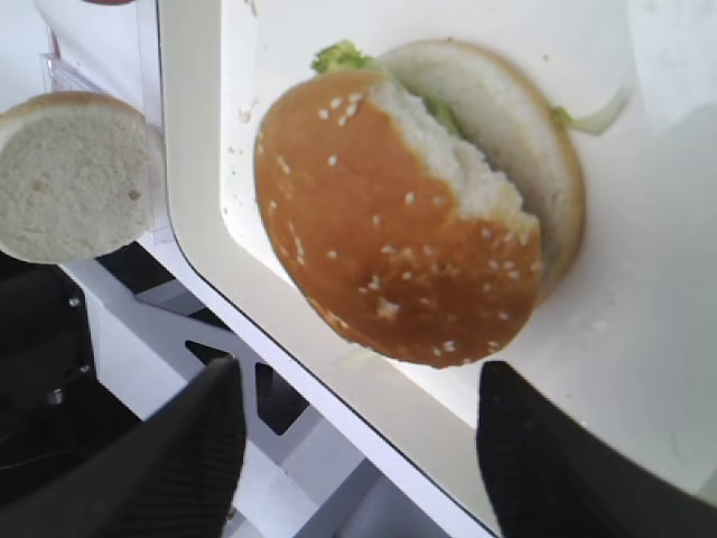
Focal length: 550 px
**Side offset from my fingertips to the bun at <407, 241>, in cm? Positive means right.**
+1.1

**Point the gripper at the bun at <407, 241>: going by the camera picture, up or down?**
up

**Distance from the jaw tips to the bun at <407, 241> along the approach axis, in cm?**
2.3

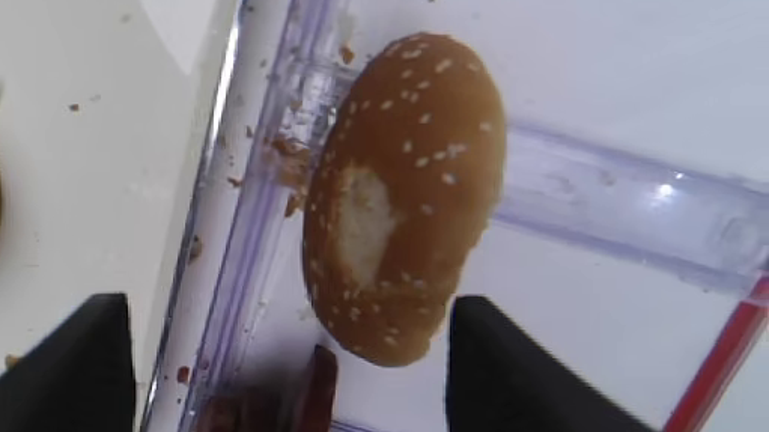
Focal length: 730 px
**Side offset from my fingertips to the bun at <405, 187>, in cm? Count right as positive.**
+2.5

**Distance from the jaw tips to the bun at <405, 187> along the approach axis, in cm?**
4.5

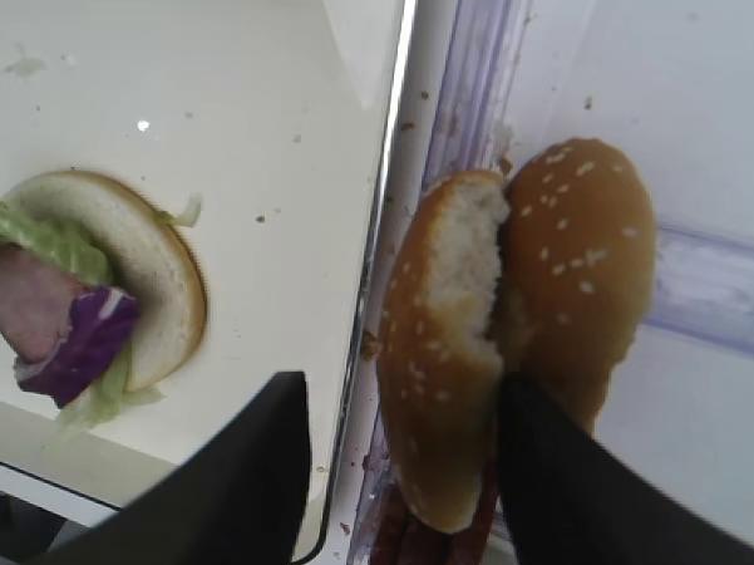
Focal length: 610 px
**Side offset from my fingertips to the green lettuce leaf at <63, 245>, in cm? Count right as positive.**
-11.6

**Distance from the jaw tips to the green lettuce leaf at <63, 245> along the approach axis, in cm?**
9.9

